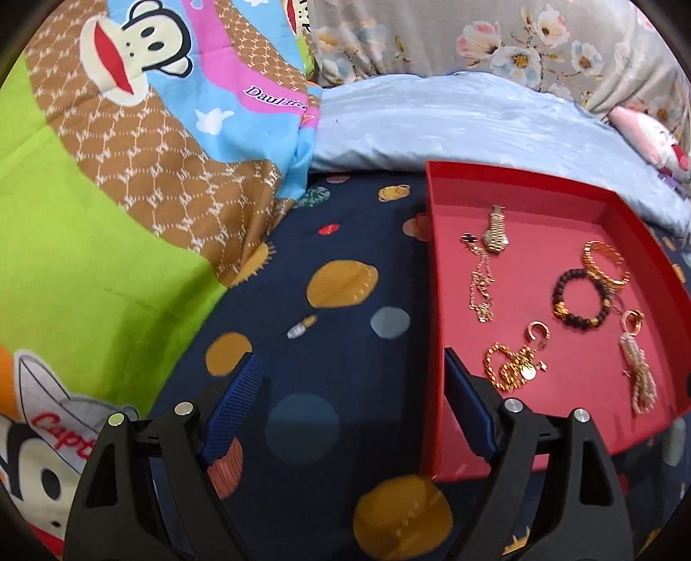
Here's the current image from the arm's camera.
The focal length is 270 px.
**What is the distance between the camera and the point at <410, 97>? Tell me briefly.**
The point at <410, 97> lies at roughly 53.9 centimetres from the camera.

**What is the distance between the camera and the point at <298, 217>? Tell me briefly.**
The point at <298, 217> lies at roughly 27.2 centimetres from the camera.

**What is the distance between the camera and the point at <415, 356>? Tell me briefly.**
The point at <415, 356> lies at roughly 14.7 centimetres from the camera.

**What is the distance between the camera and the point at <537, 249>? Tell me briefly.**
The point at <537, 249> lies at roughly 19.2 centimetres from the camera.

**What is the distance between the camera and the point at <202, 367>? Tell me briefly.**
The point at <202, 367> lies at roughly 15.7 centimetres from the camera.

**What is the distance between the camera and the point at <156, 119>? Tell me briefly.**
The point at <156, 119> lies at roughly 19.4 centimetres from the camera.

